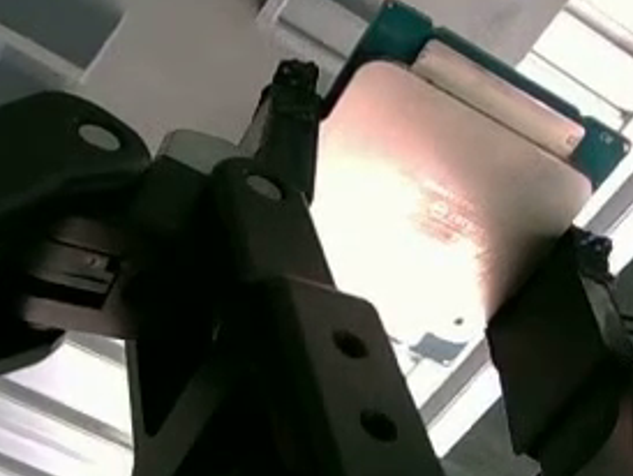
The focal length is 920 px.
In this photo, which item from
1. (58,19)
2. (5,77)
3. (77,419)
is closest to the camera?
(58,19)

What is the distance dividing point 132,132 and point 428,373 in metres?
0.256

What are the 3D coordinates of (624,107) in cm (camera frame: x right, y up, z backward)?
(9.9, 4.2, -29.0)

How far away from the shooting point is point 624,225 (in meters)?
0.312

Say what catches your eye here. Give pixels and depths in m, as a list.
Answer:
- cpu [435,202]: 0.141 m

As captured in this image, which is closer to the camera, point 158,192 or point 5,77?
point 158,192

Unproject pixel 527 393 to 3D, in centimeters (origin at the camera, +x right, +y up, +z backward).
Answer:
(3.2, -2.4, -13.7)

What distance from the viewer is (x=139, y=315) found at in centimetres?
10.8

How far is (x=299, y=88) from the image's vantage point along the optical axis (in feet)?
0.462

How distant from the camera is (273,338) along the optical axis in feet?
0.278

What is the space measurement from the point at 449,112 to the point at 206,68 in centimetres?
16.3

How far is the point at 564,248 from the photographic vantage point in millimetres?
143

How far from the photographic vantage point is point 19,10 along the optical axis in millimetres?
250

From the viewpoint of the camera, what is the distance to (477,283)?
0.148m

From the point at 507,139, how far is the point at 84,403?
0.275 metres

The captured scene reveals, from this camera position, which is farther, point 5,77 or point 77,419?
point 77,419

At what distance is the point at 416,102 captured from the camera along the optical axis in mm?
133

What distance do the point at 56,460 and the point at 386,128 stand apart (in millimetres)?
300
